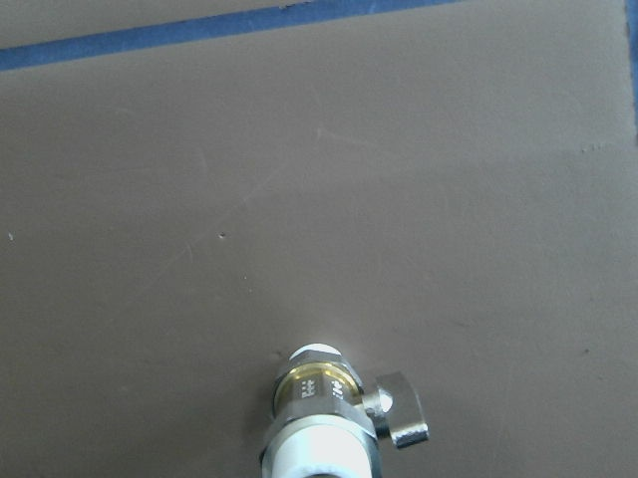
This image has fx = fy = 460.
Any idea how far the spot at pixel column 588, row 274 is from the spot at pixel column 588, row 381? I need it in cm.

5.6

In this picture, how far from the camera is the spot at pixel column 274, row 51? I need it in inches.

8.5

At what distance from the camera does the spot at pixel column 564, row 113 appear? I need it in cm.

22.3

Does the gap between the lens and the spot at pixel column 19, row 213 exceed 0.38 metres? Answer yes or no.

no

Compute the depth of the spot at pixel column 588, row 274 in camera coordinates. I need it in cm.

23.1

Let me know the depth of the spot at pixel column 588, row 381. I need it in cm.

23.7

